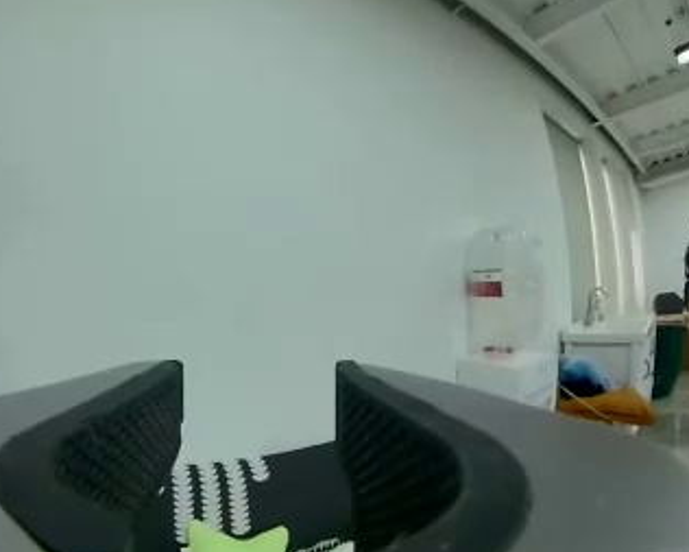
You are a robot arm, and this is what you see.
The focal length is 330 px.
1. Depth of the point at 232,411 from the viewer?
I'd estimate 0.833 metres.
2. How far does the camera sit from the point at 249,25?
0.863 metres, roughly.
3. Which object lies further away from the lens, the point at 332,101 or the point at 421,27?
The point at 421,27 is the more distant one.
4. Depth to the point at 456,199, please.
1.437 metres or so.
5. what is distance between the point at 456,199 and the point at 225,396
About 1.186 metres.
